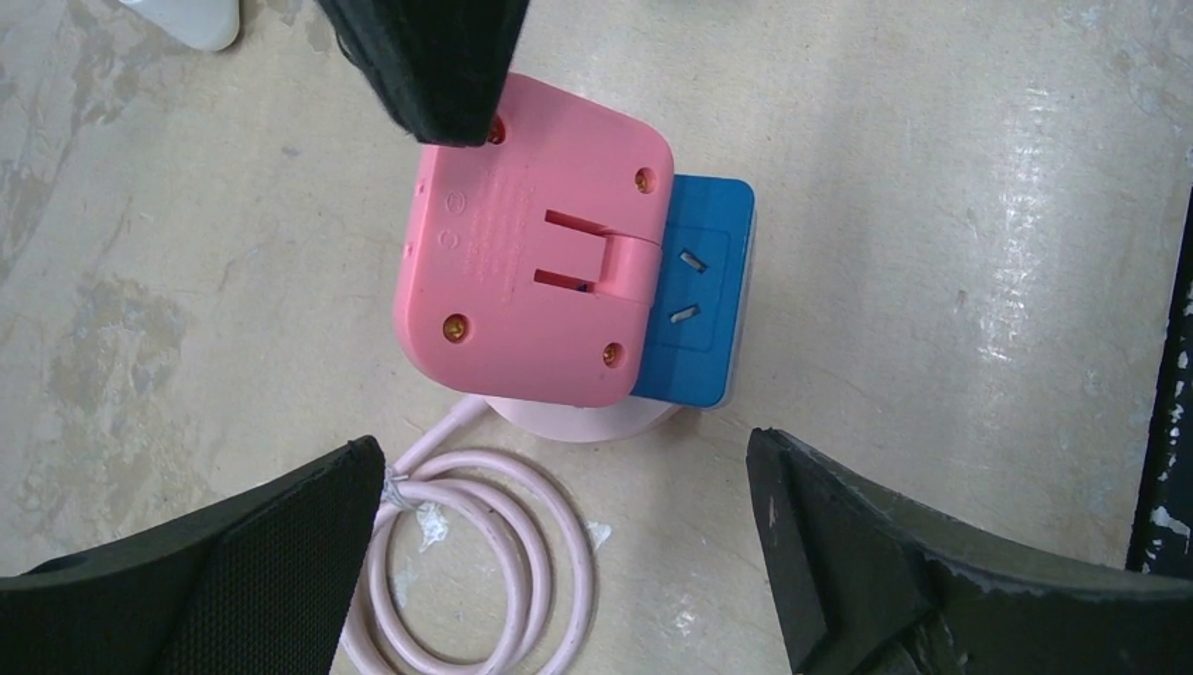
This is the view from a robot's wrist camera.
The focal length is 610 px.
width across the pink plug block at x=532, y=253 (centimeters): 5.6
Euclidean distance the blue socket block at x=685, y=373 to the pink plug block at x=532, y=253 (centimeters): 5.1
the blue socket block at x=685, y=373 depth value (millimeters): 152
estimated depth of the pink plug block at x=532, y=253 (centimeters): 12.5
